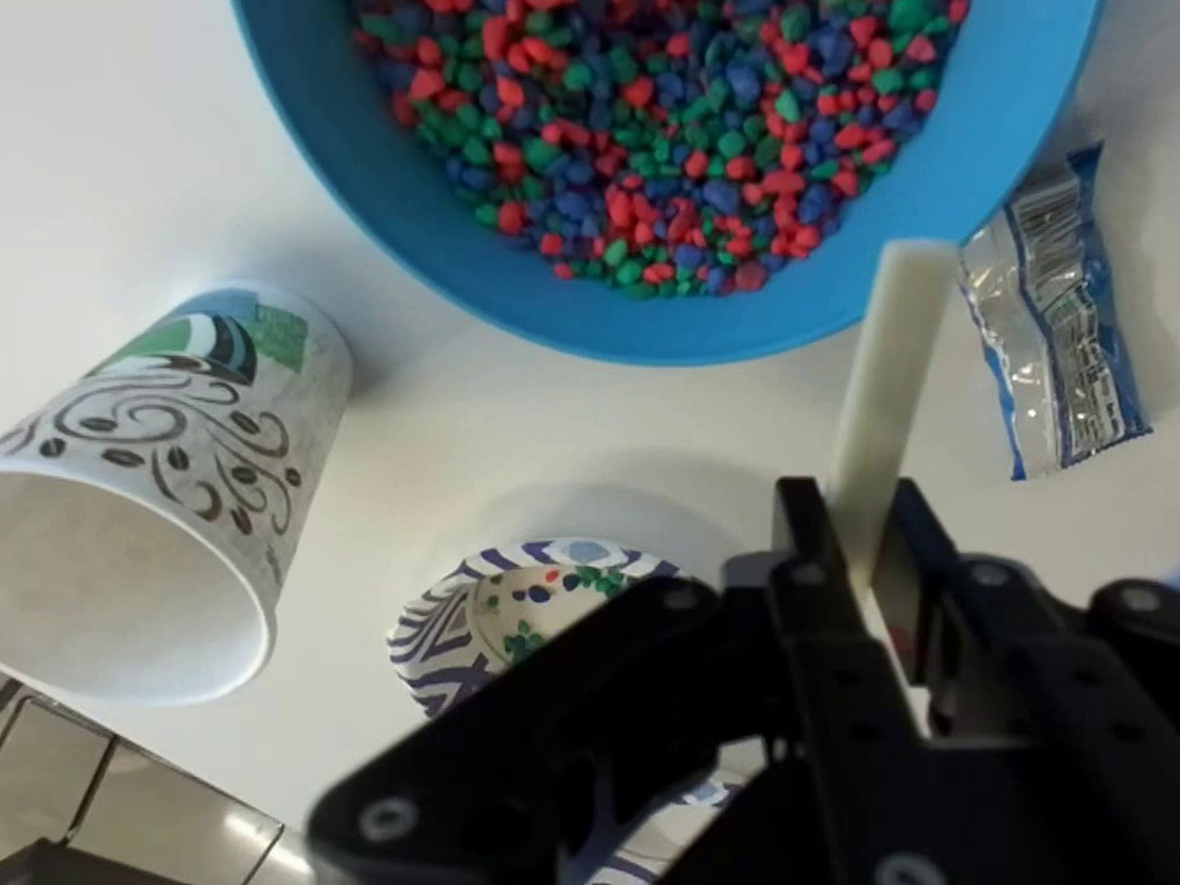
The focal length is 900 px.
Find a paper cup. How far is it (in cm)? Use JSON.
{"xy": [96, 545], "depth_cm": 27.1}
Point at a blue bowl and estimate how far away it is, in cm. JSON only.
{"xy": [1024, 38], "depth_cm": 19.9}
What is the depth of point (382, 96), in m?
0.22
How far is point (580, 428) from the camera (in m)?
0.33
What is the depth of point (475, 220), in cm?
23.4
